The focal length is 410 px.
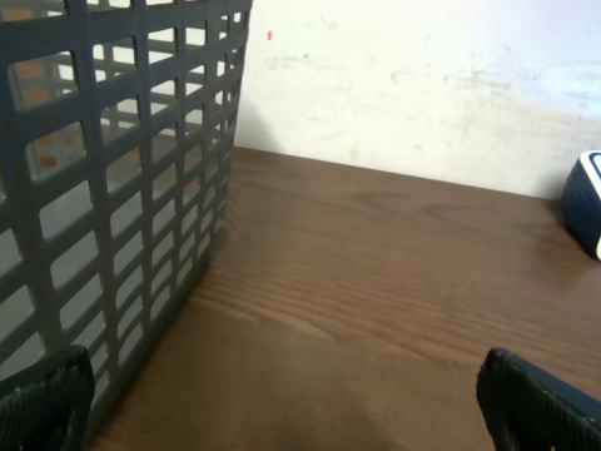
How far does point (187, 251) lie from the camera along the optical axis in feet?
0.921

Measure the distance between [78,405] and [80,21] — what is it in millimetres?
111

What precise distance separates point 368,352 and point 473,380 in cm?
7.8

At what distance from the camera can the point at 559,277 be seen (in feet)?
1.378

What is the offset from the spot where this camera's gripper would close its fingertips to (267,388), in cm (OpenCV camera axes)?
(-1.8, 7.7, 18.0)

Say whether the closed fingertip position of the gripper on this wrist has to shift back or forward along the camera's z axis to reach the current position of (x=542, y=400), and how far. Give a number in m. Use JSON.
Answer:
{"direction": "back", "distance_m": 0.019}

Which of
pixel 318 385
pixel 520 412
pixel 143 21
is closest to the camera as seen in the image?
pixel 520 412

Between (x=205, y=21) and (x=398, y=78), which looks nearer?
(x=205, y=21)

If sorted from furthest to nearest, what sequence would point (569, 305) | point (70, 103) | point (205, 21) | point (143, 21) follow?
point (569, 305) → point (205, 21) → point (143, 21) → point (70, 103)

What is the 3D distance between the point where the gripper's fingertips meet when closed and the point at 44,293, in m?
0.096

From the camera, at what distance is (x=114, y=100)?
0.151m

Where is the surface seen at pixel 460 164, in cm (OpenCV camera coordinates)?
(22.2, -8.5, 57.7)

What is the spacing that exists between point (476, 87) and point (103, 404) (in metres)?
0.530

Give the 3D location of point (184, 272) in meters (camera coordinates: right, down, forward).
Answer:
(-0.084, 0.034, 0.292)

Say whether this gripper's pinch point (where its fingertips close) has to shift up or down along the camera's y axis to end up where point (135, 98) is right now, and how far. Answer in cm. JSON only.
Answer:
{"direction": "up", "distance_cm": 8.7}

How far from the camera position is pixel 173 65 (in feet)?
0.615

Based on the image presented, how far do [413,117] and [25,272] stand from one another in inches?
20.49

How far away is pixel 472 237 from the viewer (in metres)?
0.469

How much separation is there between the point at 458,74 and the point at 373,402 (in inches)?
16.73

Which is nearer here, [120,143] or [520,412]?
[520,412]

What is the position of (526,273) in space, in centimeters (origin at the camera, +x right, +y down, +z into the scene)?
(22.8, 4.9, 41.8)

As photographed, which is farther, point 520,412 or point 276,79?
point 276,79

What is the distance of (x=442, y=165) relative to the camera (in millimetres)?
582

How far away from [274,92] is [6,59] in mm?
502

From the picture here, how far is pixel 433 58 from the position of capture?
519mm

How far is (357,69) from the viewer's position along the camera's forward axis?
543 millimetres

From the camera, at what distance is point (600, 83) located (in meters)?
0.498
